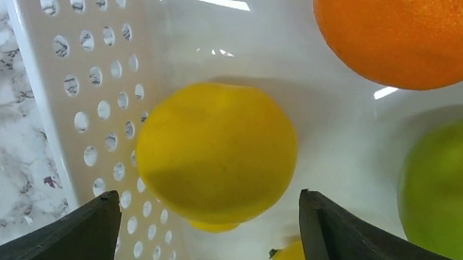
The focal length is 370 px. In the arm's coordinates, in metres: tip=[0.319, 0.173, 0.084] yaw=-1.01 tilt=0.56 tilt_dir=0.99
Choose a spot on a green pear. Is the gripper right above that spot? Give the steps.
Green pear: pixel (462, 180)
Going straight down, the gripper lands at: (211, 200)
Error right in the picture ≈ 0.093 m
Error up in the picture ≈ 0.011 m
Picture right, in the arm's axes = (cos(yaw), sin(yaw)) = (cos(-1.01), sin(-1.01)) = (0.532, -0.847)
Picture up, in the arm's axes = (-sin(yaw), cos(yaw)) = (0.847, 0.532)
Move = error right * picture right + error up * picture up = 0.093 * (0.532, -0.847) + 0.011 * (0.847, 0.532) = (0.059, -0.073) m
New position = tip + move = (0.319, 0.173) + (0.059, -0.073) = (0.378, 0.100) m
Length of the move = sqrt(0.059^2 + (-0.073)^2) = 0.094 m
Lined up (within 0.02 m)? 0.094 >= 0.02, so no
